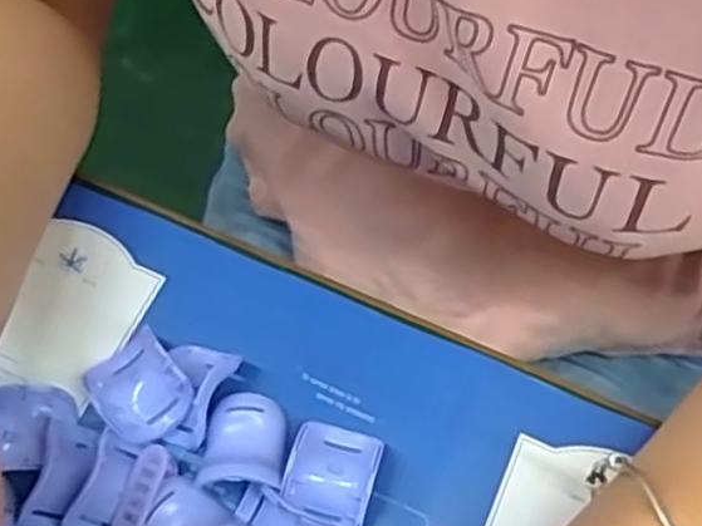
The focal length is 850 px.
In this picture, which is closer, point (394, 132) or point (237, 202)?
point (394, 132)

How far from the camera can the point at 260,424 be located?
1.025 ft

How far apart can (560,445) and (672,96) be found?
15.1cm

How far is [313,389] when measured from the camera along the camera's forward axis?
1.070 feet

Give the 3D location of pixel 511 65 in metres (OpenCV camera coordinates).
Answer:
(0.045, -0.055, 0.235)

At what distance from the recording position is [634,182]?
24.2cm

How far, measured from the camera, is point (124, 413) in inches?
12.38

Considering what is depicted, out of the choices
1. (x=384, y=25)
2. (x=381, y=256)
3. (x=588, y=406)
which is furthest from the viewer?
(x=381, y=256)

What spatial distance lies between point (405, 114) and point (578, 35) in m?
0.070

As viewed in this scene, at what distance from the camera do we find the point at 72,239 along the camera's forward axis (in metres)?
0.353

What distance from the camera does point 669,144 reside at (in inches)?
9.00

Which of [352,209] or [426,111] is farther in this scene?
[352,209]

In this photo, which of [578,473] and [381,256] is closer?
[578,473]

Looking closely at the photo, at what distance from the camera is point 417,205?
41.4cm

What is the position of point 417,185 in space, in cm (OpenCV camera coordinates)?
(3.2, -3.8, 41.2)

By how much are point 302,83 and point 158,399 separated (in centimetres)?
12.7

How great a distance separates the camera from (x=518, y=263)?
1.307ft

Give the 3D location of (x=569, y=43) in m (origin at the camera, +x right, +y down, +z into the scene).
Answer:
(0.059, -0.060, 0.227)

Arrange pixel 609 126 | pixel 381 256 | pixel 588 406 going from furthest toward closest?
pixel 381 256
pixel 588 406
pixel 609 126

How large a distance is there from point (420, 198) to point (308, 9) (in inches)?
6.42

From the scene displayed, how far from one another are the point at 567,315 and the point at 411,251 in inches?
3.24

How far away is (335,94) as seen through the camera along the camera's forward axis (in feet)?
0.925
